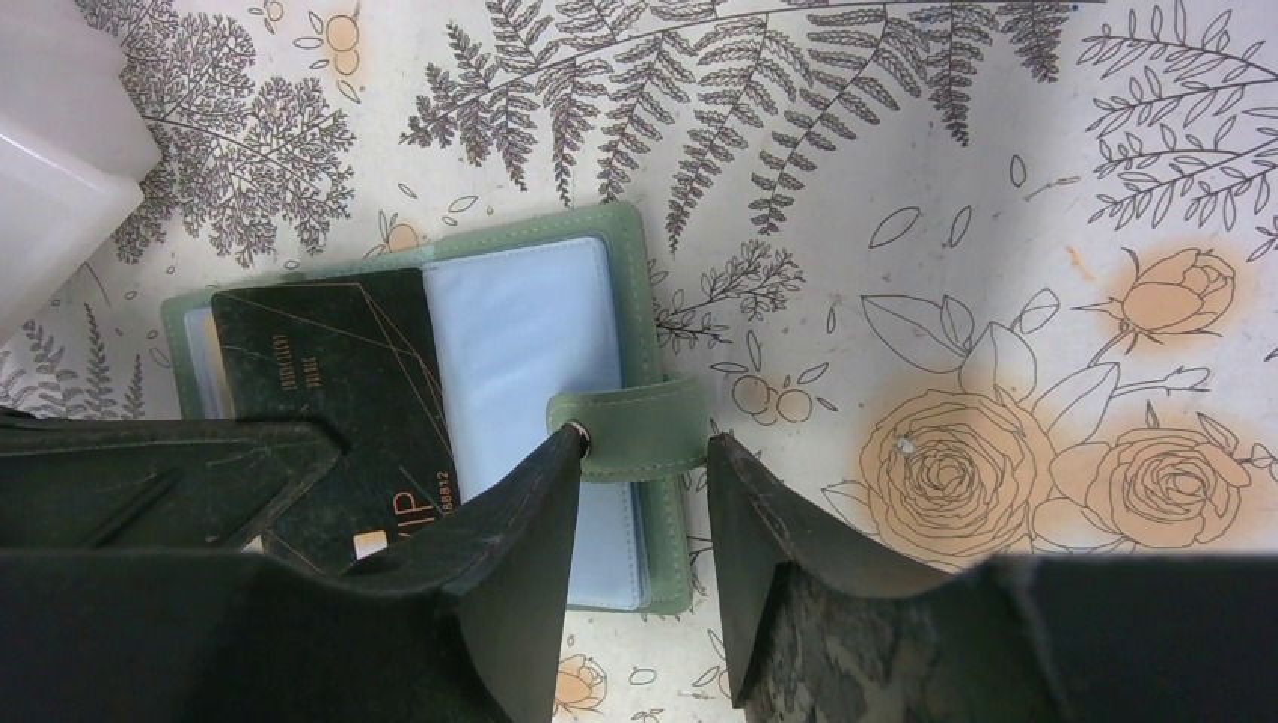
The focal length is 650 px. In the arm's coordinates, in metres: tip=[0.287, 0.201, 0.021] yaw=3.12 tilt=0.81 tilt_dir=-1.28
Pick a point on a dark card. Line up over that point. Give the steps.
Dark card: at (326, 342)
Spot straight below the gripper: (643, 447)
Offset right in the image: about -0.091 m
Offset up in the image: about 0.023 m
Image right, in the arm's axes = (cos(yaw), sin(yaw)) = (cos(3.12), sin(3.12)) = (-1.000, 0.022)
Image up, in the arm's axes = (-sin(yaw), cos(yaw)) = (-0.022, -1.000)
Move = offset right * image right + offset up * image up = -0.091 * (-1.000, 0.022) + 0.023 * (-0.022, -1.000) = (0.090, -0.025) m
Goal = tip + move = (0.287, 0.201) + (0.090, -0.025) = (0.377, 0.176) m
Length of the move = sqrt(0.090^2 + (-0.025)^2) = 0.093 m
Lined up before the move (within 0.02 m)? 0.093 >= 0.02, so no
